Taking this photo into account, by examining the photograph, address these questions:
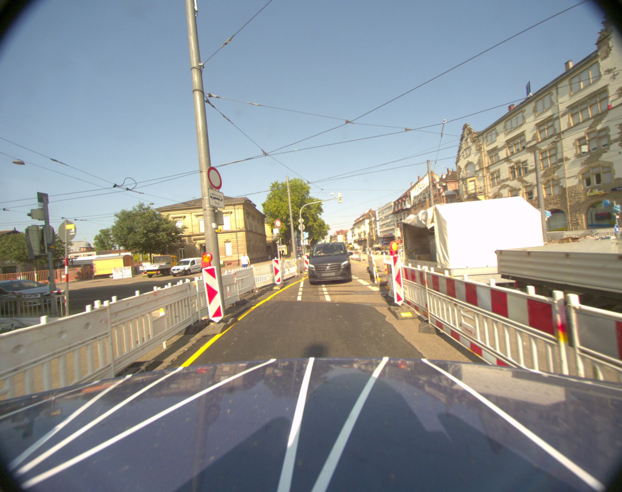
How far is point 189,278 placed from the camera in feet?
69.4

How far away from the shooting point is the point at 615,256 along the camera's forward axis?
12.2 ft

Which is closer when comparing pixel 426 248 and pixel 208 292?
pixel 208 292

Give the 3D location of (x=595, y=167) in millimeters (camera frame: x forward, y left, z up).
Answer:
(23074, -29927, 8551)

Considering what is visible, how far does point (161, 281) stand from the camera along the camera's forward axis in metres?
20.8

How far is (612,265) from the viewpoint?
144 inches

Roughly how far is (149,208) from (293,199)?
73.5ft

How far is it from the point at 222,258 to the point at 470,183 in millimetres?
44324

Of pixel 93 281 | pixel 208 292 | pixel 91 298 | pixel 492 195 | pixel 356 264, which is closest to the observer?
pixel 208 292

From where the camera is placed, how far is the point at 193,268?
24239mm

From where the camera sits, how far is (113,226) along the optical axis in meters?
24.9

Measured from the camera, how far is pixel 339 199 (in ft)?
65.1

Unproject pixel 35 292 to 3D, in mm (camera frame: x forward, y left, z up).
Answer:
(10204, 12932, -2045)

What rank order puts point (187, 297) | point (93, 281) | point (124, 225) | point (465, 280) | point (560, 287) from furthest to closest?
1. point (93, 281)
2. point (124, 225)
3. point (465, 280)
4. point (187, 297)
5. point (560, 287)

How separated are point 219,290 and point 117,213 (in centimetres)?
2878

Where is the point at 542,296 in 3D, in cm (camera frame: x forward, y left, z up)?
(298, -313, -66)

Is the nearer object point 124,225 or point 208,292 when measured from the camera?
point 208,292

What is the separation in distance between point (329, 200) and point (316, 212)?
25.8 meters

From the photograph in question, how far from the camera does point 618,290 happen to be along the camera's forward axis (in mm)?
2195

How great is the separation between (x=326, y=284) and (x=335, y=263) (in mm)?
1197

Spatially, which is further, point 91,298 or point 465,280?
point 91,298

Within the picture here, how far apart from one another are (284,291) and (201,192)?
556 centimetres

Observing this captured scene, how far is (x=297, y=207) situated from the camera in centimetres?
4313
